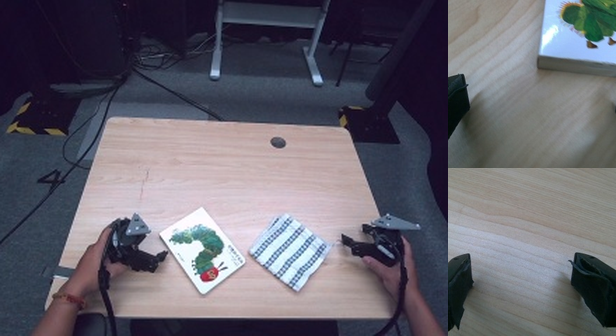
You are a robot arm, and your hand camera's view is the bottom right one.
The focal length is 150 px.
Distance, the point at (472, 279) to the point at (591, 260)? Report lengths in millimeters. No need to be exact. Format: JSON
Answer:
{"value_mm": 76}
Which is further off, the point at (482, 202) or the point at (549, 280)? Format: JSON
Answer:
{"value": "point at (482, 202)"}
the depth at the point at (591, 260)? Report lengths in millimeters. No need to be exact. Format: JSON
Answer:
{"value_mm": 88}
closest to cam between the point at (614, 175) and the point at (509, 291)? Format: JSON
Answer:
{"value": "point at (509, 291)"}
